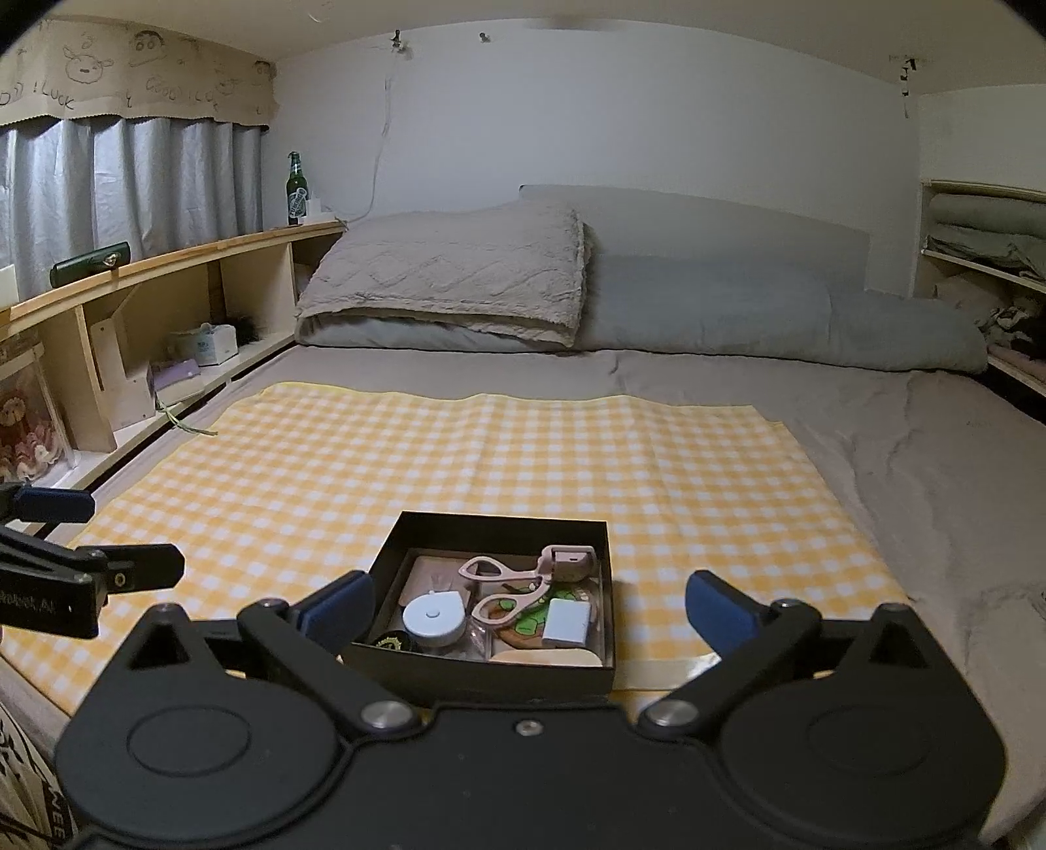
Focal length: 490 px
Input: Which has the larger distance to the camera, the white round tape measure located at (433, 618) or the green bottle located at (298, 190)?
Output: green bottle
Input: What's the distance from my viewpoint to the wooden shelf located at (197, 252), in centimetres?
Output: 72.8
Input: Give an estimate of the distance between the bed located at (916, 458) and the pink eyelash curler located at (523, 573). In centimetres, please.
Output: 72.3
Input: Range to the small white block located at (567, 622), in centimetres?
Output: 38.0
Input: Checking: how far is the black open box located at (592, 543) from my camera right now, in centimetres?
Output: 45.3
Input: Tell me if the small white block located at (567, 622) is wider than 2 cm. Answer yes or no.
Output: Yes
